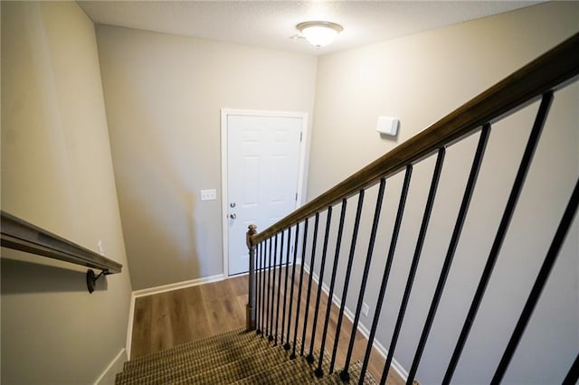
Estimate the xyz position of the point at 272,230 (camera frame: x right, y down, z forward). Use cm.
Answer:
(-10, 23, 164)

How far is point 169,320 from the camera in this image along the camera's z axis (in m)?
2.80

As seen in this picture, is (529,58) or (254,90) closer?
(529,58)

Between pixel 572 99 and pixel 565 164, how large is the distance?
29cm

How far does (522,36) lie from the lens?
1396mm

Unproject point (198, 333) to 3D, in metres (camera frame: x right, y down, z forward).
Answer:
(-0.90, 1.39, 2.67)

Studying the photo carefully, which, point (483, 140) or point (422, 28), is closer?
point (483, 140)

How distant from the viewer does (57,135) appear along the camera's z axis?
1269 mm

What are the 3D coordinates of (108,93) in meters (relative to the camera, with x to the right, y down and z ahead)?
(-1.58, -0.86, 2.35)

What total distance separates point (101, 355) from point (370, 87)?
2.76 meters

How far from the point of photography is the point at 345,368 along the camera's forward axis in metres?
1.17

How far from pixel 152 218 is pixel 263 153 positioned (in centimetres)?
140

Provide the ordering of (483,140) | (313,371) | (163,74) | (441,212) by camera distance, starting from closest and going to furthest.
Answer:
(483,140) → (313,371) → (441,212) → (163,74)

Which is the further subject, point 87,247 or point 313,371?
point 87,247

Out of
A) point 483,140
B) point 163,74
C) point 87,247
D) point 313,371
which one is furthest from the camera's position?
point 163,74

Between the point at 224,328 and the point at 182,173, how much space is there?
1652 mm

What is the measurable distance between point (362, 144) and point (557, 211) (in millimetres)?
1480

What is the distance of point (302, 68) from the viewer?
3.05 metres

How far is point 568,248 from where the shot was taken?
50.2 inches

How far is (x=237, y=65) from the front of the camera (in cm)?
275

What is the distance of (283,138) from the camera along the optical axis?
3219mm

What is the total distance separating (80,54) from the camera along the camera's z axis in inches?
67.3

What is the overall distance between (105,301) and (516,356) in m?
2.51
